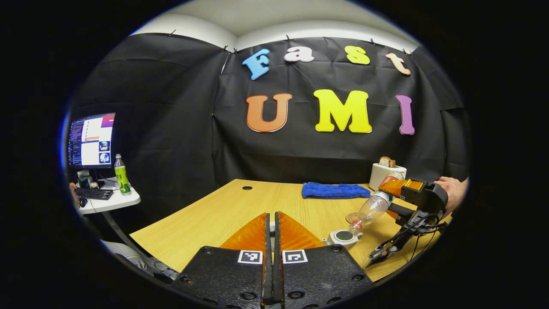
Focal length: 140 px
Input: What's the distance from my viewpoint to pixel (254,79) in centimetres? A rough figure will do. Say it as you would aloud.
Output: Eighty-six centimetres
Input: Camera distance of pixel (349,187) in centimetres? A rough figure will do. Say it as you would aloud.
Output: Sixty-one centimetres
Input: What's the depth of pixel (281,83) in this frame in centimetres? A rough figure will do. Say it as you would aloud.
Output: Eighty-one centimetres
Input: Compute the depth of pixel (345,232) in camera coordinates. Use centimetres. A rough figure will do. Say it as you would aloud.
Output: Twenty-two centimetres
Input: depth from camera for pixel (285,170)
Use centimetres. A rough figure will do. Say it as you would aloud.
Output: Eighty centimetres
